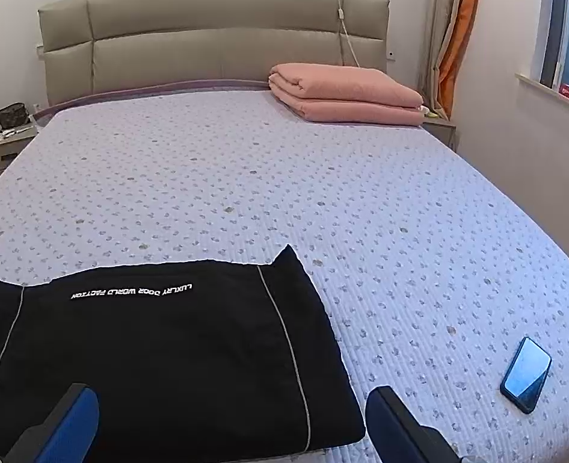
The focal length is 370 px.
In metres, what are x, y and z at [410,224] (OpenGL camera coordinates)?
(0.259, 0.021, -0.728)

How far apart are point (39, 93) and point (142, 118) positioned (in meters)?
1.289

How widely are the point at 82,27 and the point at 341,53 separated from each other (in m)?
1.439

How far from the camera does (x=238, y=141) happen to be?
102.7 centimetres

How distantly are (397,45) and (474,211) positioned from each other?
1.810 m

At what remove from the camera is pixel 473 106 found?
2.097m

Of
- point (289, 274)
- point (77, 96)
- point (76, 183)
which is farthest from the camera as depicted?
point (77, 96)

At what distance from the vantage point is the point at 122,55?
1.671 m

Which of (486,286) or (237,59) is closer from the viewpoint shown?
(486,286)

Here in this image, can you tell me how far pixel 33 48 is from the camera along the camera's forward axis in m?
1.690

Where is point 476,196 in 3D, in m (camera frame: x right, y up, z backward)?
(0.532, 0.113, -0.922)

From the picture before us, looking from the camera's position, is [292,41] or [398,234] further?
[292,41]

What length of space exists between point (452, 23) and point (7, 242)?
100.54 inches

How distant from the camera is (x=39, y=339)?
347mm

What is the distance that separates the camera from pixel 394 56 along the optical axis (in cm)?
220.3

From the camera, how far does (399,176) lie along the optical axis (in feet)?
3.071

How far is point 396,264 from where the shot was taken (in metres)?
0.605

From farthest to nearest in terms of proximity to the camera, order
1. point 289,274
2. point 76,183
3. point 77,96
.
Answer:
point 77,96 > point 76,183 > point 289,274

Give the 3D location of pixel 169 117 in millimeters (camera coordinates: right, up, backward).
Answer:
(-392, 413, -1218)

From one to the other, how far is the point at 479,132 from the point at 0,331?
2508mm

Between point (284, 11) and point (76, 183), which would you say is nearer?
point (76, 183)

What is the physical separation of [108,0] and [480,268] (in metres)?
2.049

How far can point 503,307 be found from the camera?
540mm
